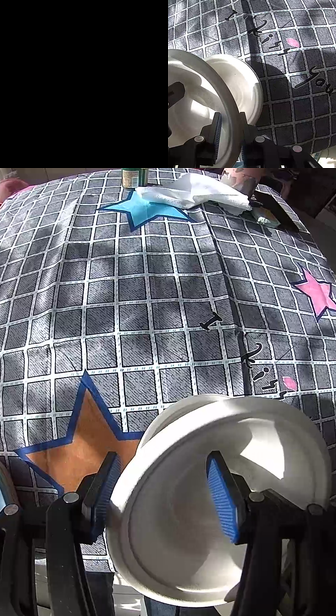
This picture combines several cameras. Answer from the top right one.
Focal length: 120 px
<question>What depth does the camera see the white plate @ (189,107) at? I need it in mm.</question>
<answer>Roughly 126 millimetres from the viewpoint.</answer>
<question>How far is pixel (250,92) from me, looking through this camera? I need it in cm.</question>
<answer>17.3 centimetres or so.</answer>
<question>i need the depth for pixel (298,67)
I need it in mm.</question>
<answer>Pixel (298,67) sits about 207 millimetres away.</answer>
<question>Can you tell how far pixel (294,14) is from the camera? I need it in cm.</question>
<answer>It's roughly 20.5 centimetres from the lens.</answer>
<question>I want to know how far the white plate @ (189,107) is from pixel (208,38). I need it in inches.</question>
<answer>Approximately 6.2 inches.</answer>
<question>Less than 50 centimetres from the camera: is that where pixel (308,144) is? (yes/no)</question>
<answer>Yes.</answer>
